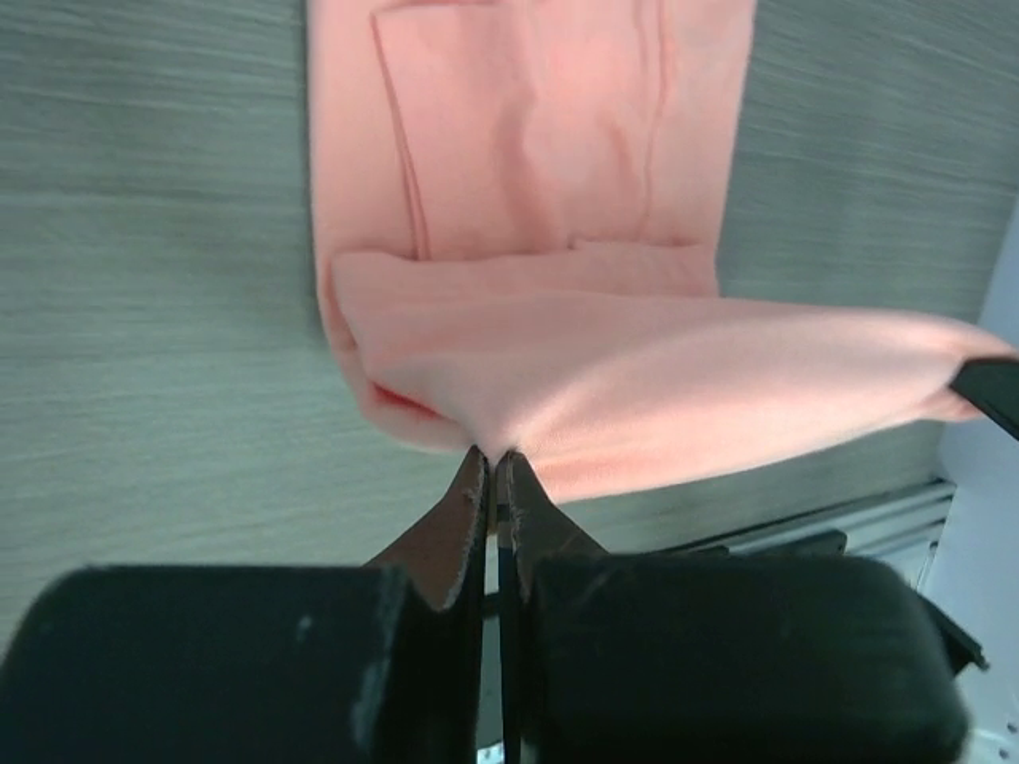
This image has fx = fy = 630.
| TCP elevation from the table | 0.17 m. |
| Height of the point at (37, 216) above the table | 0.00 m. |
